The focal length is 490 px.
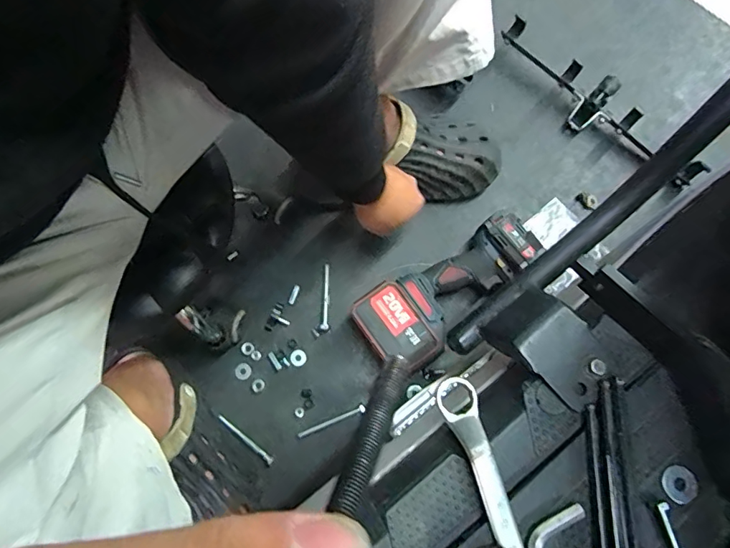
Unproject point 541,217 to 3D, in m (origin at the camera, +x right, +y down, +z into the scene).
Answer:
(0.264, -0.084, 0.730)

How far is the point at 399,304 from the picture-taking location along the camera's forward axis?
24.39 inches

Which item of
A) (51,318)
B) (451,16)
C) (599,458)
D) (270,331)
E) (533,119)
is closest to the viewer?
(599,458)

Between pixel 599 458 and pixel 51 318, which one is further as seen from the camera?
pixel 51 318

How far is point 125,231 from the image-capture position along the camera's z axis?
414 millimetres

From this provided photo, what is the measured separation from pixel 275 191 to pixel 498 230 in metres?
0.317

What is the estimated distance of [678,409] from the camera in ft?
1.053

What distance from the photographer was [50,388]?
1.095 ft

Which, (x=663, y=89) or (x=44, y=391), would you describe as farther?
(x=663, y=89)

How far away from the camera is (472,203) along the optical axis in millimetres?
738

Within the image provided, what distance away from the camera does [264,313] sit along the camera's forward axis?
0.692 meters

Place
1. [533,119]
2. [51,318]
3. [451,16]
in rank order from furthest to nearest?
[533,119]
[451,16]
[51,318]

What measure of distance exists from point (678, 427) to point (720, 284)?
0.099m

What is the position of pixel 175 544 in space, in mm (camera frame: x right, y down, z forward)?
(-38, 55, 99)

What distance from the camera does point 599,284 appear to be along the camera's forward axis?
326 millimetres

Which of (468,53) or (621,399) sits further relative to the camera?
(468,53)

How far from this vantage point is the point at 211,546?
3.87 inches

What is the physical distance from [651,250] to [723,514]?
0.174 m

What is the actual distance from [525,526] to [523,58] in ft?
2.310

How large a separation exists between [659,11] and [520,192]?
395 millimetres

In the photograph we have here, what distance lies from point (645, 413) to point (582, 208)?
0.476 metres

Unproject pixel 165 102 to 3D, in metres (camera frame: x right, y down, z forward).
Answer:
(-0.158, -0.136, 0.388)

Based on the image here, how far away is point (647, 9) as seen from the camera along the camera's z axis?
0.802 metres
